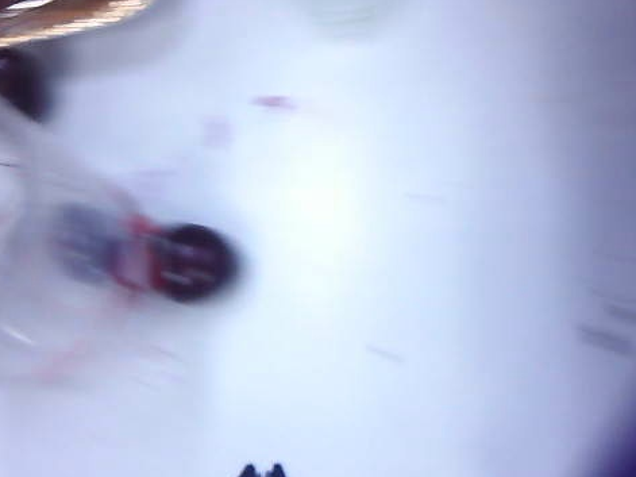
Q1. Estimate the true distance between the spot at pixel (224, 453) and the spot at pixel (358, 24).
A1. In the real scene, the spot at pixel (224, 453) and the spot at pixel (358, 24) are separated by 16.6 cm, point to point.

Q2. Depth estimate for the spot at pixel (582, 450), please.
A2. Seen from the camera, the spot at pixel (582, 450) lies at a depth of 18.8 cm.

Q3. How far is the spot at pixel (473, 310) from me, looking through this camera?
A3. The distance from the camera to the spot at pixel (473, 310) is 20.5 cm.

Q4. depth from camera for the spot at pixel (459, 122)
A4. Relative to the camera, the spot at pixel (459, 122) sits at a depth of 22.3 cm.

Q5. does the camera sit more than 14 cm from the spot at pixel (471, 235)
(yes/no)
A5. Yes

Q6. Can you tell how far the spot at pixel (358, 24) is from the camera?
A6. The spot at pixel (358, 24) is at a depth of 24.1 cm.

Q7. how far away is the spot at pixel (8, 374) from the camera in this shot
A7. In camera coordinates, the spot at pixel (8, 374) has a depth of 22.7 cm.

